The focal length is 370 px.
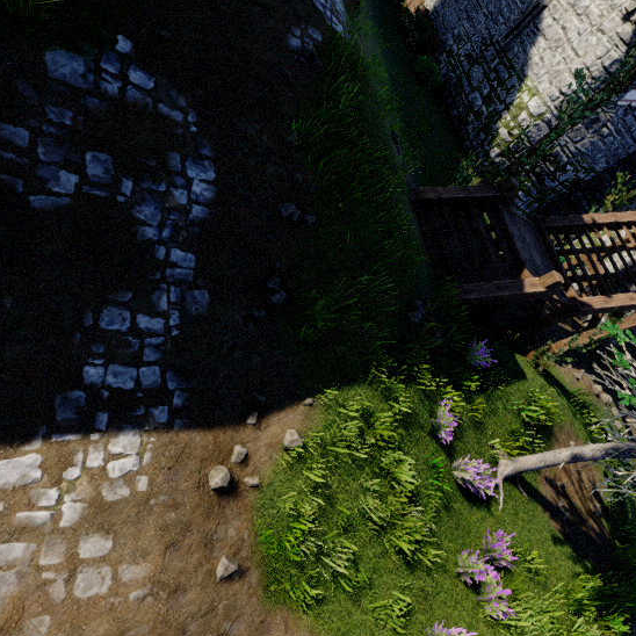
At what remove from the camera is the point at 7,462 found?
3.74 meters

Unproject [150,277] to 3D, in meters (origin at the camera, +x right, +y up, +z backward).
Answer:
(-2.16, 0.51, -4.84)

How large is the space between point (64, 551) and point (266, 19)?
26.7 ft

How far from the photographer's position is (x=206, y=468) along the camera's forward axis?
4.77m

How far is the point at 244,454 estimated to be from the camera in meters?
5.11

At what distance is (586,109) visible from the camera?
9949 mm

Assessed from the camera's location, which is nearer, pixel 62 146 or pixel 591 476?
pixel 62 146

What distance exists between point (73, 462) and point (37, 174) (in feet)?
10.7

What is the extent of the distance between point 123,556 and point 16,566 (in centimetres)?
92

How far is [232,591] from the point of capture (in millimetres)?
4478

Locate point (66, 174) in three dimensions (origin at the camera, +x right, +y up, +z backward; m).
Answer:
(-2.96, 1.68, -4.49)

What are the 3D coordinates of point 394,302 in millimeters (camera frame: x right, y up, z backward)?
(1318, 257, -6404)

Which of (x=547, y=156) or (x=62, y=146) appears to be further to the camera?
(x=547, y=156)

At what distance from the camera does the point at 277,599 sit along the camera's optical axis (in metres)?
4.84

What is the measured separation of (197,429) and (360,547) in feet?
10.2

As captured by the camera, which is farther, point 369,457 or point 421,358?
point 421,358

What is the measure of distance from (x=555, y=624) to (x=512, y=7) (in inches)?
967

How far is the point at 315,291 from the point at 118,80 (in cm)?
376

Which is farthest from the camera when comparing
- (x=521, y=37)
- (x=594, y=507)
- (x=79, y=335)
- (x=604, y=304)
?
(x=521, y=37)

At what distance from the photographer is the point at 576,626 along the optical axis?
6972 millimetres

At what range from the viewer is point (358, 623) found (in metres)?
5.23

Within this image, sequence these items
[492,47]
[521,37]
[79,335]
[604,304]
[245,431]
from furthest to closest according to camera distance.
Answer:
[492,47]
[521,37]
[604,304]
[245,431]
[79,335]

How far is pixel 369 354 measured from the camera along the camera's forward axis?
634 centimetres
